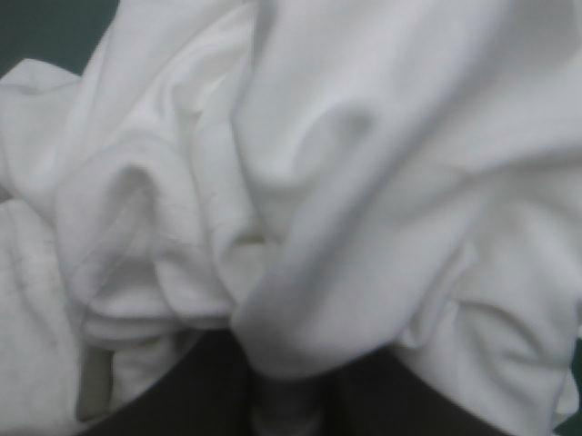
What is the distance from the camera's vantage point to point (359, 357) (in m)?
0.08

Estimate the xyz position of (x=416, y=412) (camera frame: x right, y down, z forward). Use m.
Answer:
(0.018, 0.031, 0.064)

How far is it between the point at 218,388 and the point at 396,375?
2.9cm

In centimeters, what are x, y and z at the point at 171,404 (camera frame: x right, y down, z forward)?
(-1.7, 3.0, 6.6)

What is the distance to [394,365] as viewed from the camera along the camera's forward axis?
7.8 cm

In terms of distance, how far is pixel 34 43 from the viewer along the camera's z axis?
0.497ft

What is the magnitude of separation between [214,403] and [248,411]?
0.02 meters

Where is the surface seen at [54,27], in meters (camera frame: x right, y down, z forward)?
(-0.078, -0.057, 0.152)

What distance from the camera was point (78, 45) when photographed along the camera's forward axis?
0.499 feet

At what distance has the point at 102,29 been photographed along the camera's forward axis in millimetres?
152

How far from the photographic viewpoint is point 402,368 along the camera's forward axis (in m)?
0.08

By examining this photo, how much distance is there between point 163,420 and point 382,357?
0.04m

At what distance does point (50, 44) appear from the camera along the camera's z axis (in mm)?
152

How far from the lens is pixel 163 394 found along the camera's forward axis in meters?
0.07

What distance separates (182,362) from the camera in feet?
0.26
